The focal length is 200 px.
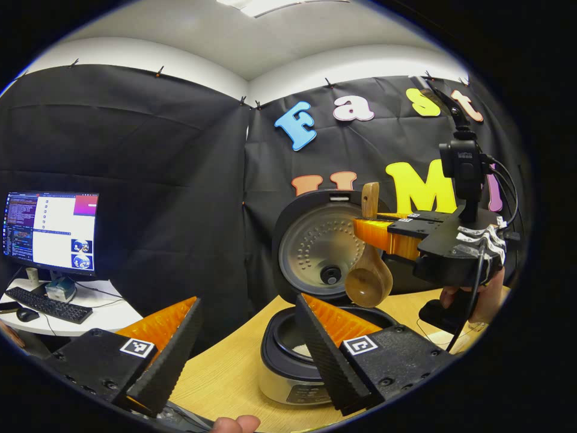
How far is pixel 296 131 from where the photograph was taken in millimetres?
982

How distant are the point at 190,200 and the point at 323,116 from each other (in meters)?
0.854

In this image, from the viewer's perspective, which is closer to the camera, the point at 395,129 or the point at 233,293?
the point at 395,129

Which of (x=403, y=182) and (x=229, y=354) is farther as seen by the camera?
(x=403, y=182)

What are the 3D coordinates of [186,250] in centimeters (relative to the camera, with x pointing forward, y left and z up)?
(74.1, 44.5, -17.3)

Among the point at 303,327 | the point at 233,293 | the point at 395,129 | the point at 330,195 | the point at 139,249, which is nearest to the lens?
the point at 303,327

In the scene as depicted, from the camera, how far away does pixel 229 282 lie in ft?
2.915

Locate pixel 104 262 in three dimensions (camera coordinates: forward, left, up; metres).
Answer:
(0.443, 0.673, -0.202)

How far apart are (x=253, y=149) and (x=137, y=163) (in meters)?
0.668

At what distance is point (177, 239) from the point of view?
714 millimetres

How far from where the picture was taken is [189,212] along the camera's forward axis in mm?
768

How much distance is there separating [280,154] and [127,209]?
32.89 inches

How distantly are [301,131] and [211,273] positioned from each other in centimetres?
96.9

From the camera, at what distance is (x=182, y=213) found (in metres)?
0.744

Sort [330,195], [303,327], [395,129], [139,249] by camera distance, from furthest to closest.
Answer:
[395,129]
[139,249]
[330,195]
[303,327]

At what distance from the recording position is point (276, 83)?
4.824 feet

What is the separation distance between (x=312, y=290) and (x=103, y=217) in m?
0.749

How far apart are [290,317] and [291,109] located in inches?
45.96

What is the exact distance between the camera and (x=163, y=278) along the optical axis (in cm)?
64.7

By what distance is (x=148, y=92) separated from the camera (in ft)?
1.711

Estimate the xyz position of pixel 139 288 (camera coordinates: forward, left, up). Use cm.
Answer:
(55.0, 59.1, -34.2)

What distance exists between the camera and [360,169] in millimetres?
813
